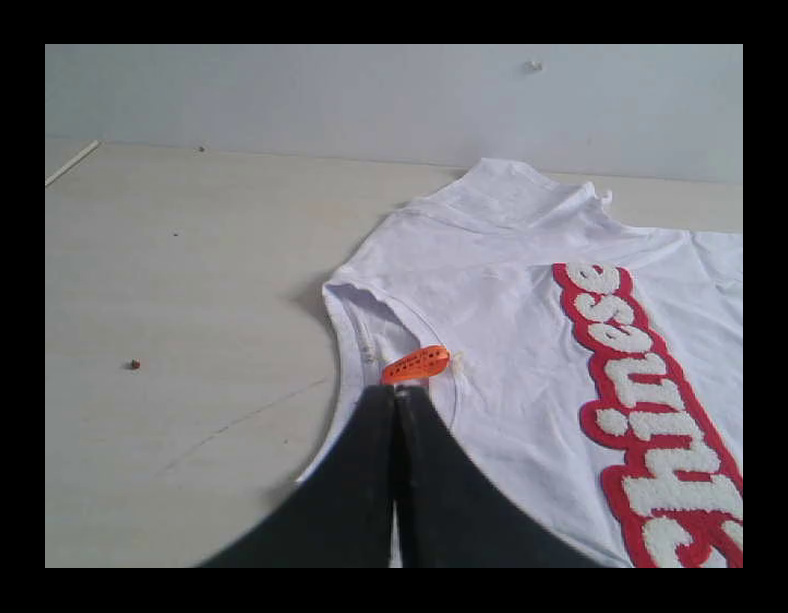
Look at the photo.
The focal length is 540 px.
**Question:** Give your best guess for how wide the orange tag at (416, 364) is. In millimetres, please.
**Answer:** 18

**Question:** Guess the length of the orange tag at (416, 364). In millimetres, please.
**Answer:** 49

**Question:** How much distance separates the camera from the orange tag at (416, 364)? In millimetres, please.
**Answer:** 355

